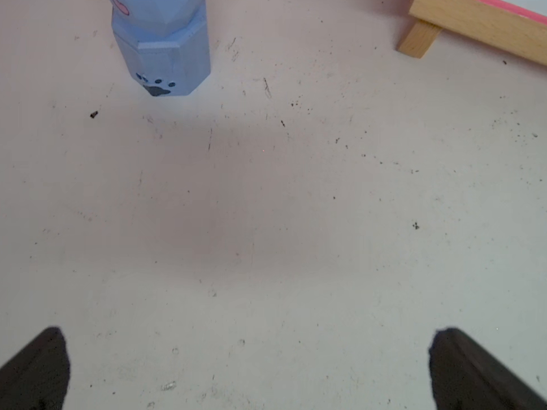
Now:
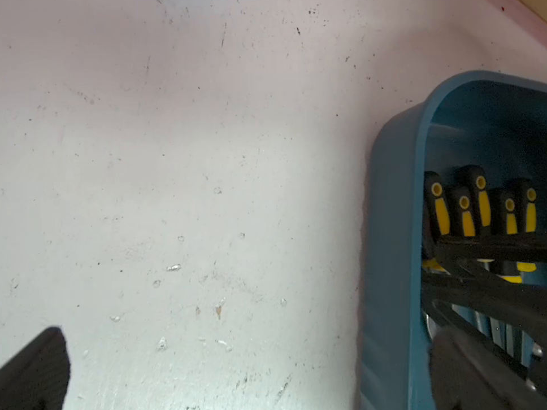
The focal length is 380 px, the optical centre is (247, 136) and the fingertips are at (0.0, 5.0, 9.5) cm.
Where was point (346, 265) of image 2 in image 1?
[370, 371]
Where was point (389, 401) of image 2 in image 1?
out of view
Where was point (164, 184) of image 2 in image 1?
[157, 292]
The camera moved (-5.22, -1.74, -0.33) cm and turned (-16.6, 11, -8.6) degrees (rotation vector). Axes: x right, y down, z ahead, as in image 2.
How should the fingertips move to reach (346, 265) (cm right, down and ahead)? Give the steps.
Same point in image 1: (370, 371)
Lens distortion: small
Without the rotation = (370, 371) rotated by (16.6, -11, 8.6) degrees = (260, 242)
Shift in x = 260 - 346 = -86 px
Pixels from centre = 260 - 247 = 13 px
Depth = (focal length · move right - pixels from centre · move ahead) / shift = (380 · (-5.22) - 13 · (-0.33)) / (-86) = (-1983.6 - (-4.29)) / (-86) = -1979.31 / (-86) = 23.0 cm
Right of the camera ≈ 6.0 cm
Down from the camera ≈ 7.3 cm
From the fingertips = (right, down, depth) - fingertips = (6.0, 7.3, 23.0) - (0.0, 5.0, 9.5) = (6.0, 2.3, 13.5) cm
If I closed now, would that point be between the fingertips? no
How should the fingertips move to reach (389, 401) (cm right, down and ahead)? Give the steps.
Same point in image 1: out of view, so can't triangulate
Depth ≈ 19.7 cm
Right of the camera ≈ 7.4 cm
Down from the camera ≈ 12.9 cm
From the fingertips = (right, down, depth) - fingertips = (7.4, 12.9, 19.7) - (0.0, 5.0, 9.5) = (7.4, 7.9, 10.2) cm
If I closed now, would that point be between the fingertips? no
